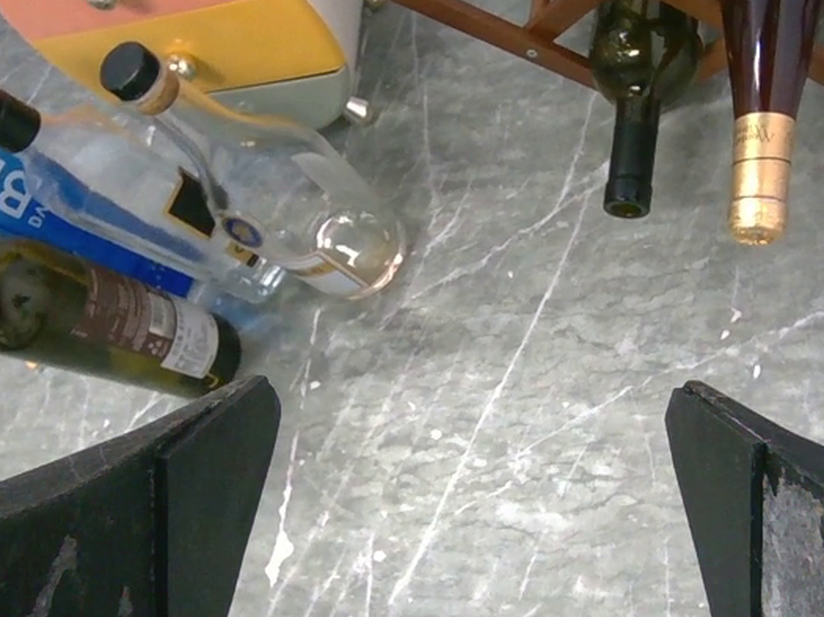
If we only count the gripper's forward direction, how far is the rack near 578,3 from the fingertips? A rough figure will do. 34 centimeters
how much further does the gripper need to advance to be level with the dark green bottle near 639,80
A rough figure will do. 31 centimeters
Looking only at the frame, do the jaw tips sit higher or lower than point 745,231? Lower
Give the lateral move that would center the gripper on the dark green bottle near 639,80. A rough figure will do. Right by 9 centimeters
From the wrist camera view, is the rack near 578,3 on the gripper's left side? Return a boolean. False
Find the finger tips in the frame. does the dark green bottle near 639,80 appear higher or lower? Higher
